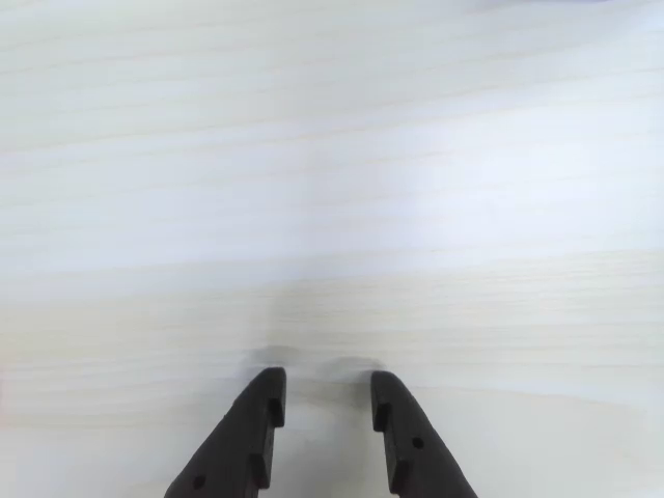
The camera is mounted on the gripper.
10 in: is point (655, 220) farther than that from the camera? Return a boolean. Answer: false
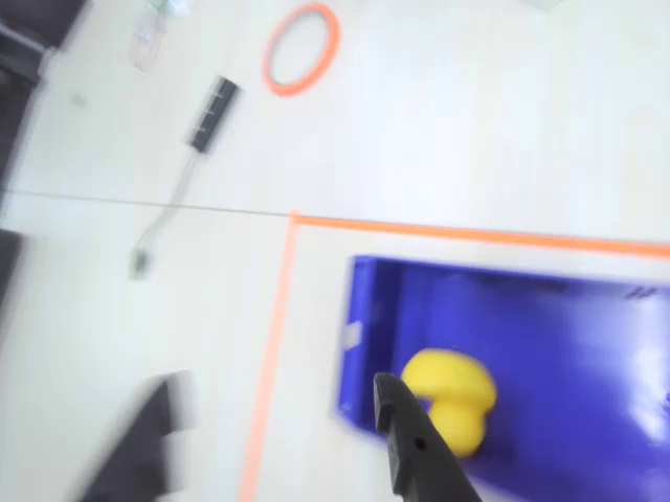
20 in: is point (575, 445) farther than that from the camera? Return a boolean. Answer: false
